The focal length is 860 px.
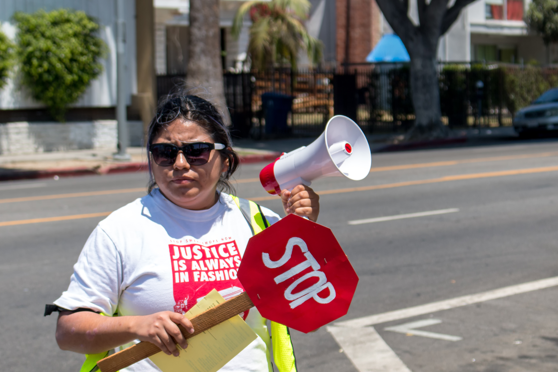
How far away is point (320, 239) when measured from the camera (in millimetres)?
2268

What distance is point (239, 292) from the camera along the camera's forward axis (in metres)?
2.44

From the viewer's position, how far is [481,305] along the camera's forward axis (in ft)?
22.6

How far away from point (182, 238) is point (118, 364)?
1.38ft

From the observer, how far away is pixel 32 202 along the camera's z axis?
13.0 metres

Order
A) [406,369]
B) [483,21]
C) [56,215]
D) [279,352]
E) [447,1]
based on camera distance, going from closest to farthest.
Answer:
[279,352], [406,369], [56,215], [447,1], [483,21]

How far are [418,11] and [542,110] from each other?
4.54 m

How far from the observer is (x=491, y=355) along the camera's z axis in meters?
5.71

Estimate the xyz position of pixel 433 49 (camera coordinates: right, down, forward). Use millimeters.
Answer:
(4388, -3861, 24334)

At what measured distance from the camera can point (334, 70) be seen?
26876mm

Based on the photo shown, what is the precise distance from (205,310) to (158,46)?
3224 centimetres

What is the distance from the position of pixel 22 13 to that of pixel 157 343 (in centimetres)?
2099

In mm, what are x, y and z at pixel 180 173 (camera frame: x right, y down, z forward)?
(-284, -35, 2508)

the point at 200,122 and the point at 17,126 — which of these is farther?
the point at 17,126

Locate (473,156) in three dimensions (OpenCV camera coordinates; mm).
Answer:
(4253, -637, 18745)

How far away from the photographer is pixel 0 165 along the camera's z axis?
19549 mm

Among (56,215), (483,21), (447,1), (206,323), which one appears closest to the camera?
(206,323)

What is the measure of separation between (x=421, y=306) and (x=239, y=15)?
1111 inches

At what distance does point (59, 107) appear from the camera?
73.5ft

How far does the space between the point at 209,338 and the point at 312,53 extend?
33529 mm

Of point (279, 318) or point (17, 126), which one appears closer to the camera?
point (279, 318)

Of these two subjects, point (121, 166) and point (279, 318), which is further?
point (121, 166)

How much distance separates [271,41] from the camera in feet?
111
